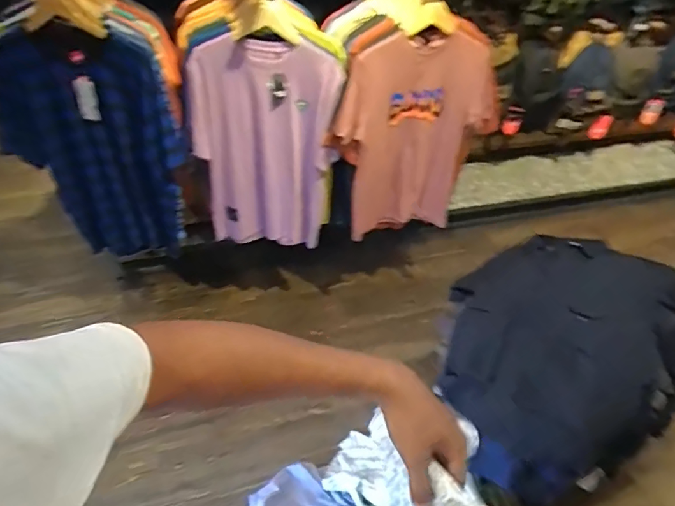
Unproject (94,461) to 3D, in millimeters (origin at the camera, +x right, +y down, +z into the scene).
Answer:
(-182, 156, 339)

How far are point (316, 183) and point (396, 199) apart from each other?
1.025 ft

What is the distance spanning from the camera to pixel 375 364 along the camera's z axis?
0.440m

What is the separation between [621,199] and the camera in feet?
8.151

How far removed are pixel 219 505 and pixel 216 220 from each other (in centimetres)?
97.7

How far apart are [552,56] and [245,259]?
5.641 ft

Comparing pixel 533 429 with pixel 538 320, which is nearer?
pixel 533 429

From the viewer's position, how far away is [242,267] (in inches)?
79.64

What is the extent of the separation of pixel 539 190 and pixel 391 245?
931mm

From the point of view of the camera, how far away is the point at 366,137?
1.477 meters

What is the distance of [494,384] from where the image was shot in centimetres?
110.1

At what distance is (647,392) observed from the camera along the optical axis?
109.7 cm

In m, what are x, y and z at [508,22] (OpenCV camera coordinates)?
(0.790, -1.068, 2.143)

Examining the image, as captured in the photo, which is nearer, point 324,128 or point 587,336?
point 587,336

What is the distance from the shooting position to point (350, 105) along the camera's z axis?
1.416 m

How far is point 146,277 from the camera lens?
6.940 feet

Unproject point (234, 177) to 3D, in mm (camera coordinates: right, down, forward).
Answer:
(-368, -270, 1629)

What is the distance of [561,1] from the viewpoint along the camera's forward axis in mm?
1887

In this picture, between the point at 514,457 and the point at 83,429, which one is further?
the point at 514,457

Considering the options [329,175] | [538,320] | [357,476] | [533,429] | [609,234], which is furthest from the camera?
[609,234]

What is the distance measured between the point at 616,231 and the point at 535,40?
3.452 ft

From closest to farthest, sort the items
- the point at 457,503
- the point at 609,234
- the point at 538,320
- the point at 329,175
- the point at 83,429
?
the point at 83,429 < the point at 457,503 < the point at 538,320 < the point at 329,175 < the point at 609,234

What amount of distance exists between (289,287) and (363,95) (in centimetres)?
97.7
